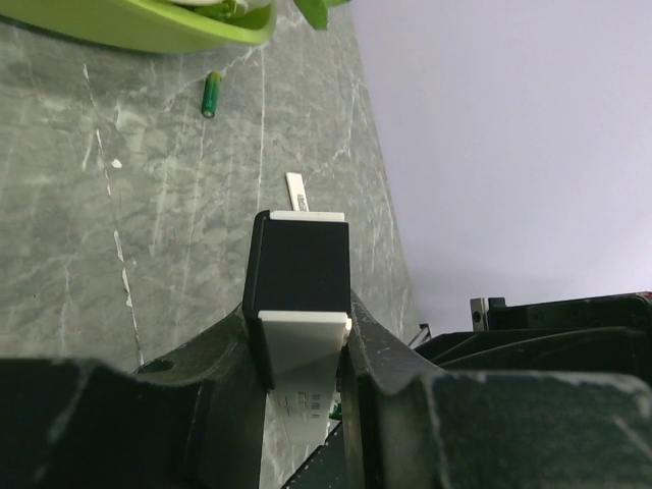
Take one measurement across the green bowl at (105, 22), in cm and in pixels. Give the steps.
Real size ≈ 14.5 cm
Edges: (39, 26), (274, 26)
Size in the image = 274 - 39 = 235 px
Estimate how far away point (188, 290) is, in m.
0.274
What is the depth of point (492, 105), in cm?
71.6
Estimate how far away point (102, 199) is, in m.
0.230
